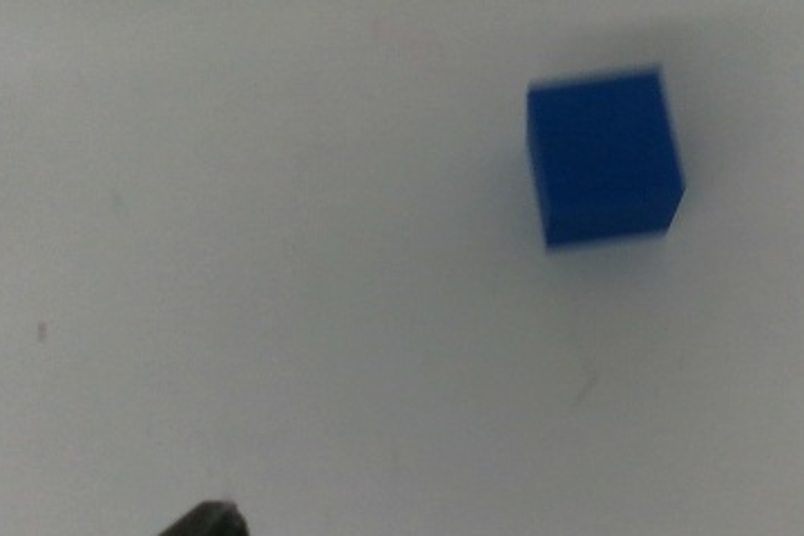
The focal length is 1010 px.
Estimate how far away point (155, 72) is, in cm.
43.6
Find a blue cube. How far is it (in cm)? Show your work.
Location: (599, 123)
Endpoints: (593, 76), (616, 236)
Size in the image = sqrt((616 - 593)**2 + (236 - 76)**2) = 162 px
Actual size ~ 6.0 cm
Depth = focal length * actual size / size in the image = 1010 * 6.0 / 162 = 37.4 cm
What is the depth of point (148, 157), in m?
0.425
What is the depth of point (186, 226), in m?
0.416
